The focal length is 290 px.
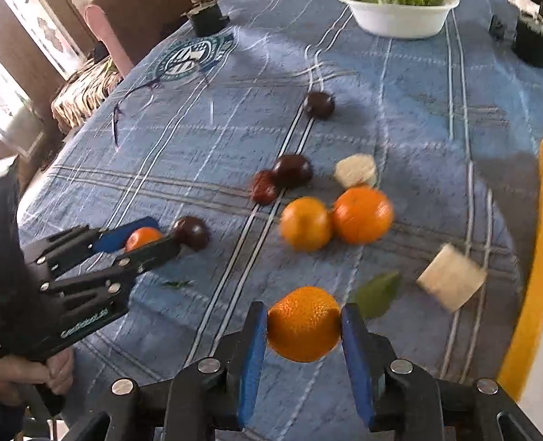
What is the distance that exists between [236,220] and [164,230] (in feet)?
0.23

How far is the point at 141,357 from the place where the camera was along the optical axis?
0.19m

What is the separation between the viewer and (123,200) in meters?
0.28

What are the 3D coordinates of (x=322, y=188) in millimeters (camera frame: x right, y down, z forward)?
(38, -24, 214)

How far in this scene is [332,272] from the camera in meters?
0.18

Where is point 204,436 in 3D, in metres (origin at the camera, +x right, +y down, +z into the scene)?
(-0.017, 0.049, 0.052)

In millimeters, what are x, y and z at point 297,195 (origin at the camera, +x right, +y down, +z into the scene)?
(19, -19, 218)

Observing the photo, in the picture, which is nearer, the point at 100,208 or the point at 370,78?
the point at 370,78

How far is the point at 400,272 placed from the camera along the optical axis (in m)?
0.17

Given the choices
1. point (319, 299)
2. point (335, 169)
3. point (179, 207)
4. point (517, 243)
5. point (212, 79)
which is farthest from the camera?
point (212, 79)

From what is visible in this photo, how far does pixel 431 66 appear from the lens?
0.24 meters

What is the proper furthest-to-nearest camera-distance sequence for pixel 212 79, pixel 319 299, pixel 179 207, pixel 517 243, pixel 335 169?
pixel 212 79 → pixel 179 207 → pixel 335 169 → pixel 517 243 → pixel 319 299

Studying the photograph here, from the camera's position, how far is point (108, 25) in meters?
0.95

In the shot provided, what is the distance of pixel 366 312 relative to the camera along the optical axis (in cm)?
16.3

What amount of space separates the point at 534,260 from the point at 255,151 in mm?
234

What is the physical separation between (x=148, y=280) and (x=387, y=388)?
0.20m

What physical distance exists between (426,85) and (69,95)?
254.3 centimetres

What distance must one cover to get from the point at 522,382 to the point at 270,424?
14.0cm

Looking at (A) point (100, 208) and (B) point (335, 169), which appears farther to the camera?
(A) point (100, 208)

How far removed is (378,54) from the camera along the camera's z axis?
274 millimetres

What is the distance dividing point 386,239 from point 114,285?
17.6 centimetres

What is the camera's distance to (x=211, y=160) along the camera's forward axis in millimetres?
265
